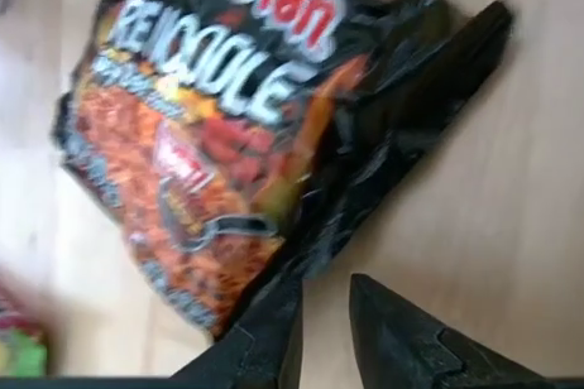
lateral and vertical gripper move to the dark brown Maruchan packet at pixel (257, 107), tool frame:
19 millimetres left / 49 millimetres up
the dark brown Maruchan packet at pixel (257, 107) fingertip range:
53 millimetres
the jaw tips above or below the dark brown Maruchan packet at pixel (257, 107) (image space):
below
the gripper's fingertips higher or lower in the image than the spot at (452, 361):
higher
